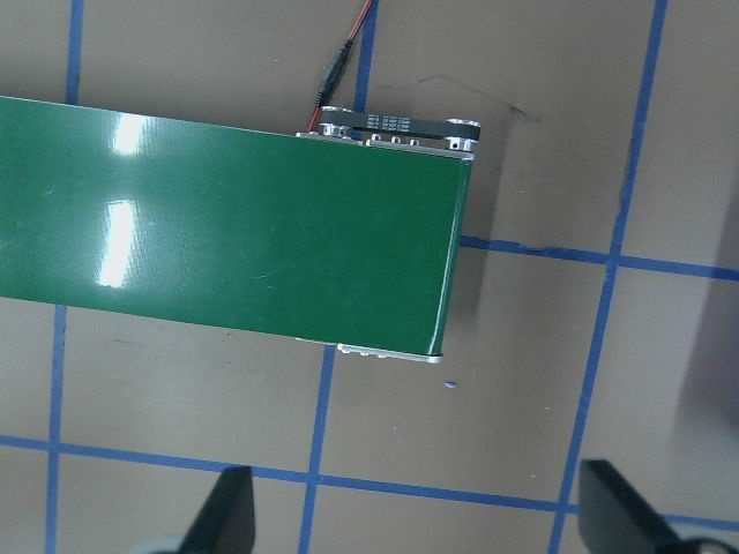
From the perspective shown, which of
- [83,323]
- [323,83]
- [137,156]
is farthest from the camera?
[83,323]

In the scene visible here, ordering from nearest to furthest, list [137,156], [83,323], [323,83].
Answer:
[137,156] → [323,83] → [83,323]

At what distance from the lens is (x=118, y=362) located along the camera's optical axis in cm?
48.9

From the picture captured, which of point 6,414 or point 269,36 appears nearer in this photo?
point 269,36

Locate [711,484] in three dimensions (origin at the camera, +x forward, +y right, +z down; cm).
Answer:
(50.9, 32.3, 19.9)

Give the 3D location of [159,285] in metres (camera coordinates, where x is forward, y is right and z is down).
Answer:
(0.406, -0.163, 0.007)

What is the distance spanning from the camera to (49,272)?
0.404m

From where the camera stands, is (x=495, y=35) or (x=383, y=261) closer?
(x=383, y=261)

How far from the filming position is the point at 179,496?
1.674 feet

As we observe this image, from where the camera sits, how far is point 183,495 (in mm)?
510

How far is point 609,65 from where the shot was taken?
1.470 ft

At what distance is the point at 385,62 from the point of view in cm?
44.7

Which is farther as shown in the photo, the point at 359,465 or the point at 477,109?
the point at 359,465

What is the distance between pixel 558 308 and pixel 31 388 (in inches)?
19.26

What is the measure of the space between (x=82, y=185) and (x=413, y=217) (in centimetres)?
24.6

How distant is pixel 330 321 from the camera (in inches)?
16.15

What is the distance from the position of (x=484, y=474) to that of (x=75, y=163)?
438mm

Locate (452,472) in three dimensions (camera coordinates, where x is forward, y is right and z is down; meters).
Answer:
(0.506, 0.074, 0.186)

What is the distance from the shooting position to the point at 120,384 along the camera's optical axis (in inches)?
19.38

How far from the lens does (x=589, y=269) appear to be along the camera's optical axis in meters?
0.475

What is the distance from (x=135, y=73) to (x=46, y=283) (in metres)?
0.188

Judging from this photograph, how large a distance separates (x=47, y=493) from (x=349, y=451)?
29.3cm

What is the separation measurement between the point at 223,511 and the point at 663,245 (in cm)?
46.3
